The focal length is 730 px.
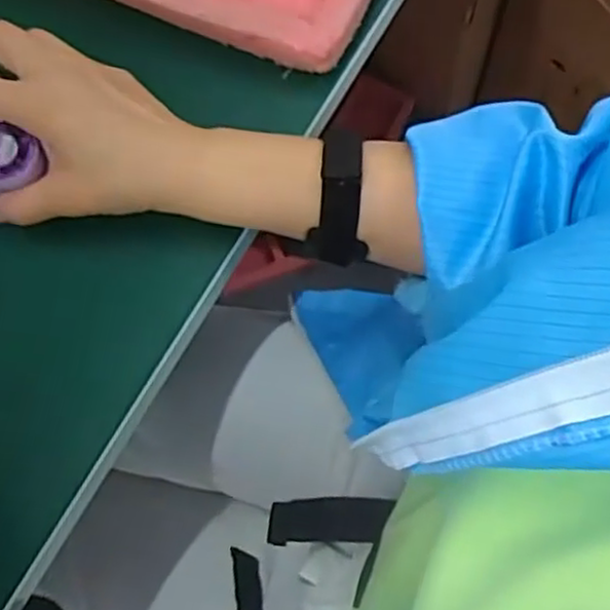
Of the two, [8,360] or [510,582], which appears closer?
[510,582]

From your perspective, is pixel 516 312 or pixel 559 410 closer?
pixel 559 410

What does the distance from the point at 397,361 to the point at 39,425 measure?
0.22 m

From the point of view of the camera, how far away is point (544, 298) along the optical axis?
0.27 m

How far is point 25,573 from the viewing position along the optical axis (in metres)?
0.39

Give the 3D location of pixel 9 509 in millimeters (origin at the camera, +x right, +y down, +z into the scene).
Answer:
(-148, 103, 396)

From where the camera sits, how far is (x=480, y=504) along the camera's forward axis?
10.27 inches

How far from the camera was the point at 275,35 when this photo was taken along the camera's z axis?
16.88 inches

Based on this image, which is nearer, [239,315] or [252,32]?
[252,32]

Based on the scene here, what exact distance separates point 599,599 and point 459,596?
0.05 meters

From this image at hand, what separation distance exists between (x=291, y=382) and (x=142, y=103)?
21.9cm

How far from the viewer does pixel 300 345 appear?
53.1 centimetres

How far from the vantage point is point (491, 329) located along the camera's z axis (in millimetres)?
280

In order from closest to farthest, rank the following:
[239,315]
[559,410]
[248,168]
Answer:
1. [559,410]
2. [248,168]
3. [239,315]

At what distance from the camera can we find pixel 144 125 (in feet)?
1.28

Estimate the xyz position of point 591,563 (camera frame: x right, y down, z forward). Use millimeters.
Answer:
(85, 77, 212)

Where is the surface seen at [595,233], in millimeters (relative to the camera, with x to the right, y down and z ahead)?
(108, -27, 260)

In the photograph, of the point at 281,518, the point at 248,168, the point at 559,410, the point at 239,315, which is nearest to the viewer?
the point at 559,410

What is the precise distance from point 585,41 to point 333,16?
0.61 metres

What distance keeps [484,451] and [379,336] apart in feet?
0.94

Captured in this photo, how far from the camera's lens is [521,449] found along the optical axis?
214 mm

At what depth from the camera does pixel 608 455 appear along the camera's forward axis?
19.2cm
